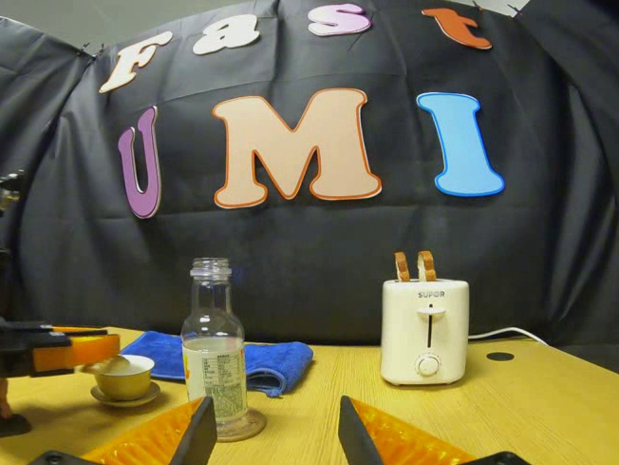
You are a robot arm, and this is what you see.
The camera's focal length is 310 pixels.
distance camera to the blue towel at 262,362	42.4 cm.
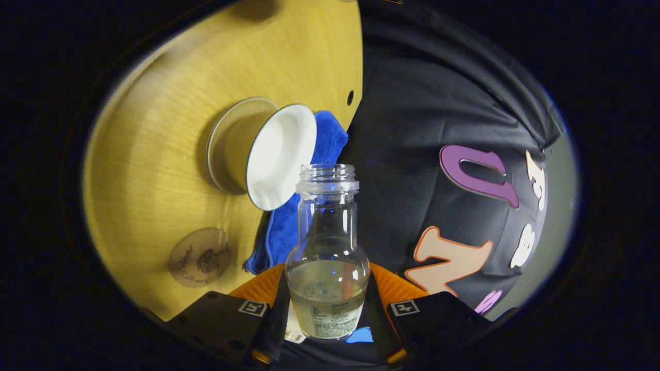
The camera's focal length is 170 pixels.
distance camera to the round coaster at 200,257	13.4 cm.
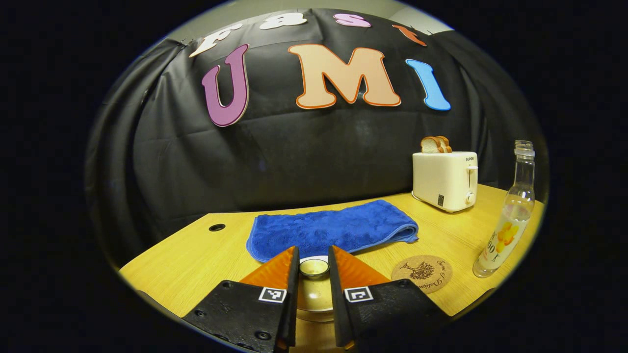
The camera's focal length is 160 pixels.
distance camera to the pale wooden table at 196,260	20.1 cm.
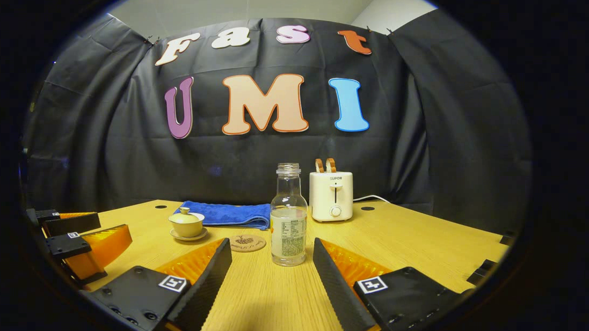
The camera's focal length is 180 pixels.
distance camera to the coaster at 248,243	35.1 cm.
